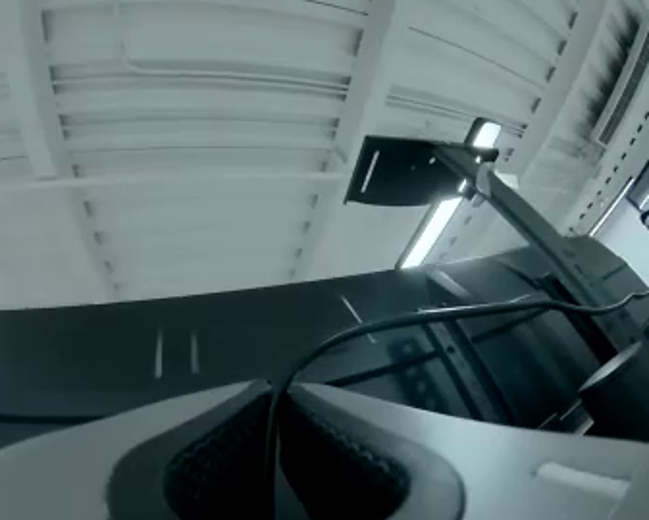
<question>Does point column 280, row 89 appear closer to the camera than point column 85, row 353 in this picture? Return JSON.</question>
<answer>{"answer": false}</answer>
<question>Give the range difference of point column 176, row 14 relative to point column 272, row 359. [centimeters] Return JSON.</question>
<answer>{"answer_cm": 58.6}</answer>
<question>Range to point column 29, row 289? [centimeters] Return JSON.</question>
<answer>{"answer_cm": 138.9}</answer>
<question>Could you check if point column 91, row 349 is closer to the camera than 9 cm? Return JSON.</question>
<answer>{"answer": false}</answer>
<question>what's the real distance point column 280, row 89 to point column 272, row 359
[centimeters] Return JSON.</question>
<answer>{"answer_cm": 135.8}</answer>
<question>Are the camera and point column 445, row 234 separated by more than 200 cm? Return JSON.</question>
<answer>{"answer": true}</answer>
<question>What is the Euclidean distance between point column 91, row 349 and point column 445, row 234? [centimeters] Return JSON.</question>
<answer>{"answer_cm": 301.3}</answer>
